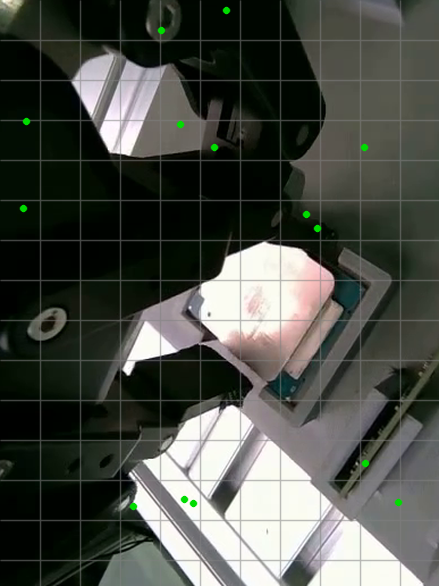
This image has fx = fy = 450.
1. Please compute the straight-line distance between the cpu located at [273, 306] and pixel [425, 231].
0.052 m
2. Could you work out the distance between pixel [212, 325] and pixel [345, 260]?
0.053 m
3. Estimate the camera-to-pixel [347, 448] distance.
0.123 m
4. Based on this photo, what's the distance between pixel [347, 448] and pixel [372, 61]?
0.119 m
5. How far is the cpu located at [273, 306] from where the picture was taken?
0.146 m
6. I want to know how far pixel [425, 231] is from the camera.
0.131 m
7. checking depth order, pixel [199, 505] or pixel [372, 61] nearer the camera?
Pixel [372, 61]
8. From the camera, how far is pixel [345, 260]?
0.134 m
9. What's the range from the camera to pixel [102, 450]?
0.091 m
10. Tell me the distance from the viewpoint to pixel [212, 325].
0.161 m
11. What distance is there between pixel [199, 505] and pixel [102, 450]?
0.121 m
